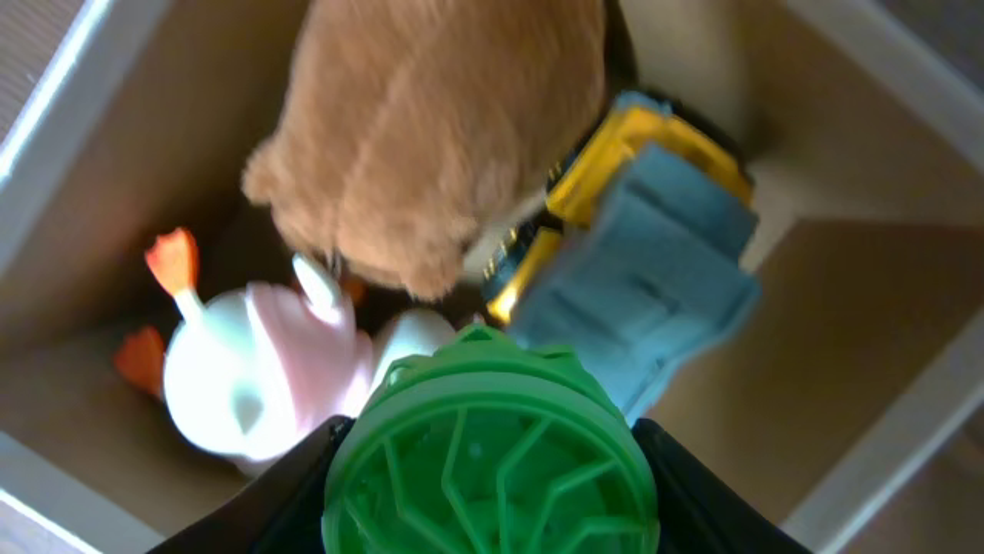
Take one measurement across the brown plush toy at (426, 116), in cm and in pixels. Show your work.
Real size ≈ 6.8 cm
Edges: (294, 64), (549, 165)
Apparent size = √((549 − 294)² + (165 − 64)²) = 274 px
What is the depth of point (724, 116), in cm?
16.1
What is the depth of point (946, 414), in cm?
10.6
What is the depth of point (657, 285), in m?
0.127
